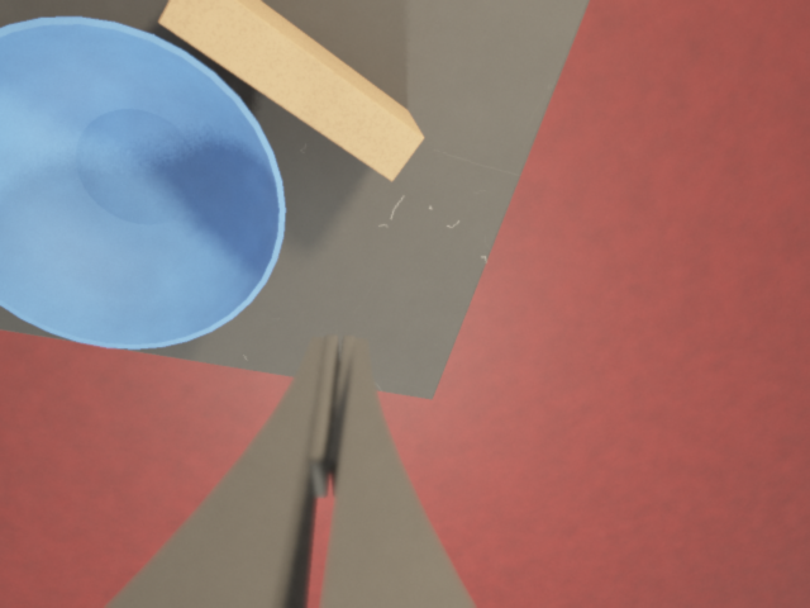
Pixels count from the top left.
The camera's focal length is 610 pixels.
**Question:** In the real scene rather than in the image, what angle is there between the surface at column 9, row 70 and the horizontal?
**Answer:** 59 degrees

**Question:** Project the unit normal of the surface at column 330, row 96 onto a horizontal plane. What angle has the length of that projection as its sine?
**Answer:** 0 degrees

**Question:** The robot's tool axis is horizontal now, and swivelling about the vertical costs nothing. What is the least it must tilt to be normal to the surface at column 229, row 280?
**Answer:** 26 degrees

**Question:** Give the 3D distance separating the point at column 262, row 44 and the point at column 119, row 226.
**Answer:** 6 inches

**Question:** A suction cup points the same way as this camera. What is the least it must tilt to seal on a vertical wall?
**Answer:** 59 degrees

